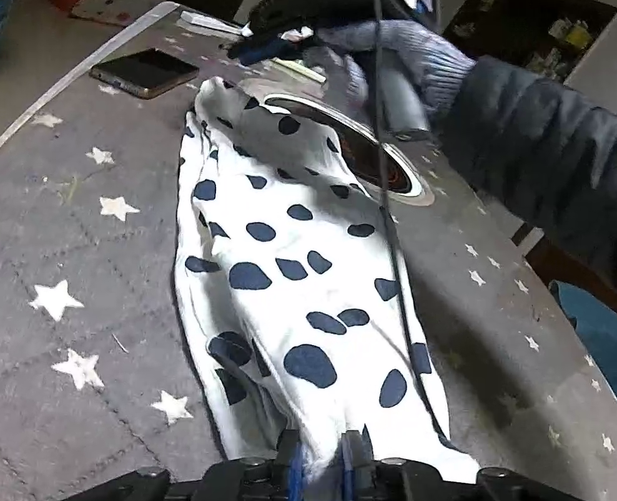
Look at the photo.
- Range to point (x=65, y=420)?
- approximately 6.0 in
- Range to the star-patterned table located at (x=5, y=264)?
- approximately 7.7 in
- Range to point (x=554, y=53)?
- approximately 121.1 in
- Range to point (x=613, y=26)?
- approximately 98.4 in
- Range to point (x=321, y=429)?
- approximately 6.5 in
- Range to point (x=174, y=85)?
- approximately 19.2 in
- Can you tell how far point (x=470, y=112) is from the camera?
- approximately 10.9 in
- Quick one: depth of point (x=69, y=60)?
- approximately 84.1 in
